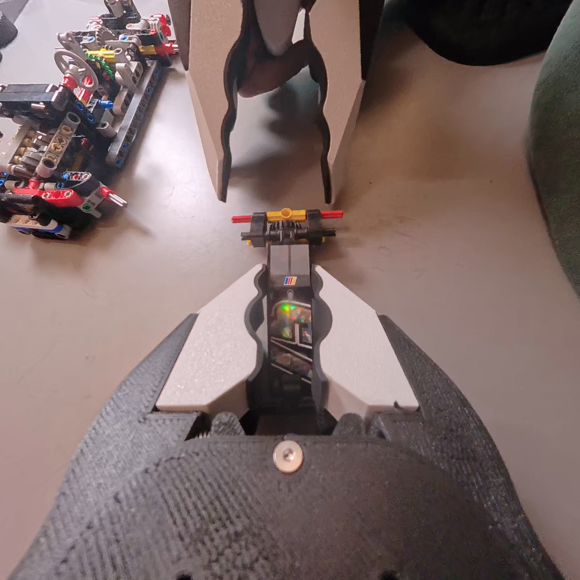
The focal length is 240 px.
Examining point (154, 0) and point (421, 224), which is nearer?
point (421, 224)

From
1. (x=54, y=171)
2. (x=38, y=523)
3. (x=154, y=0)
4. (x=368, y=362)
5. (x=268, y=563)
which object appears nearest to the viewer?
(x=268, y=563)

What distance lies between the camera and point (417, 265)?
0.154 metres

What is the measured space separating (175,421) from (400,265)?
0.476 feet

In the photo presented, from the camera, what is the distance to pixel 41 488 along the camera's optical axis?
133mm

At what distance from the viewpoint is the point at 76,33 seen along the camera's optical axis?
0.218 m

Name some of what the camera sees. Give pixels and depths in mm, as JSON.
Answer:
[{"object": "long black stickered lego panel", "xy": [290, 329], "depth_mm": 128}]

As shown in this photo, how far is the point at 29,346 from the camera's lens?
0.526 feet

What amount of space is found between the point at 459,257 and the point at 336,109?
115 mm

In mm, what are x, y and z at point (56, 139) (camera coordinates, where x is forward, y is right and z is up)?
(166, -160, 103)

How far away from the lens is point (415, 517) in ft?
0.139

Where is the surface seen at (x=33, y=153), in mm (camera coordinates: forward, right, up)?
(166, -175, 93)

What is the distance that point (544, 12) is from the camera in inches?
7.33

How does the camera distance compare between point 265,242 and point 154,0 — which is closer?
point 265,242

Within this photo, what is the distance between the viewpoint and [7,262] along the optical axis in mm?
182

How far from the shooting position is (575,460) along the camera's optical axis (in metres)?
0.117

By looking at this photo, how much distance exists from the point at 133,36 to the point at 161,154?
0.109 m

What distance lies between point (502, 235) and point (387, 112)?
128 millimetres
